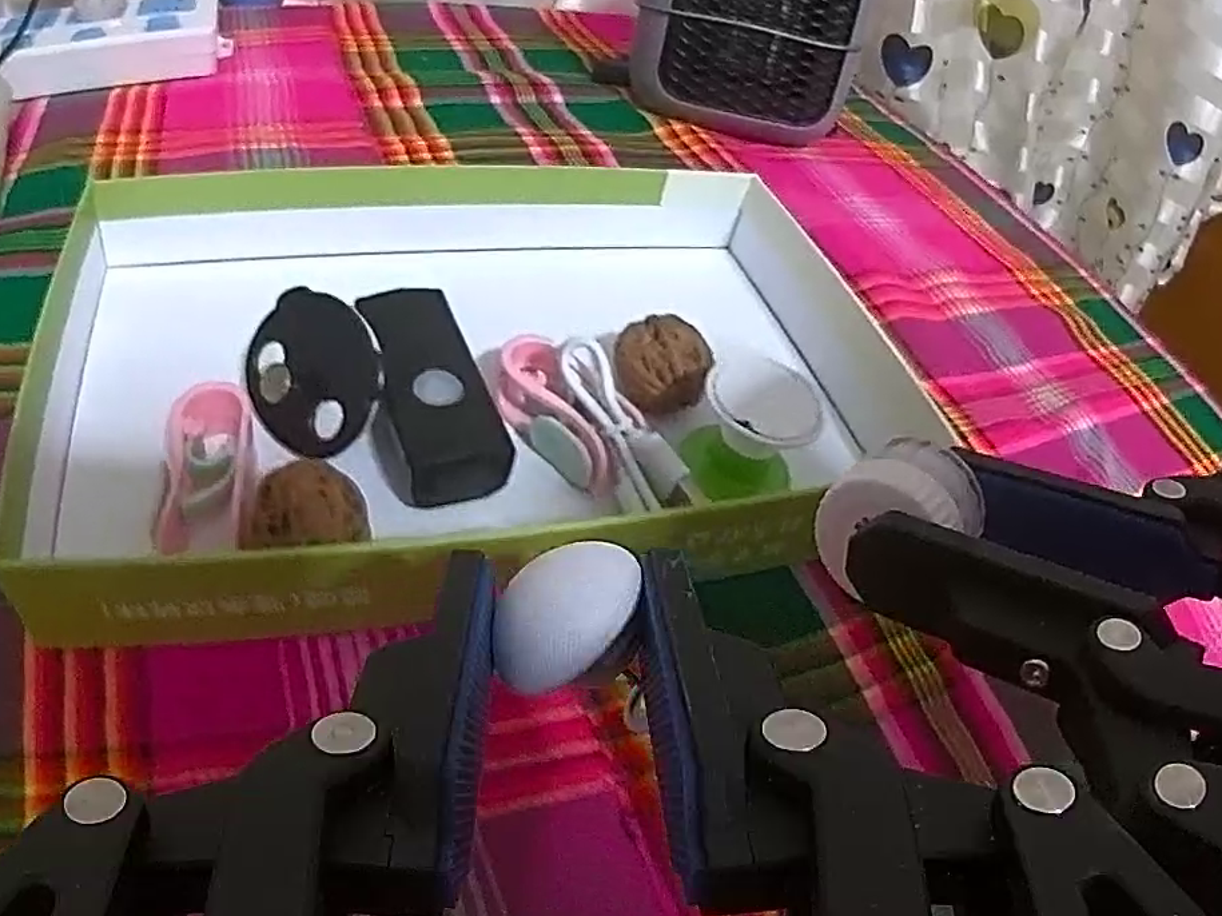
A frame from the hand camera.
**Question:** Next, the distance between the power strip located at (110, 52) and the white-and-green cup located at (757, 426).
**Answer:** ~36.2 cm

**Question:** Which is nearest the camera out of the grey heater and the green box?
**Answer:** The green box is nearer.

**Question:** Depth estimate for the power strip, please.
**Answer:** I'd estimate 35.3 cm.

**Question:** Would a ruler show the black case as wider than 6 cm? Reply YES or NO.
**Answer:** NO

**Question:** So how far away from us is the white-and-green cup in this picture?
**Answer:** Somewhere near 20.6 cm.

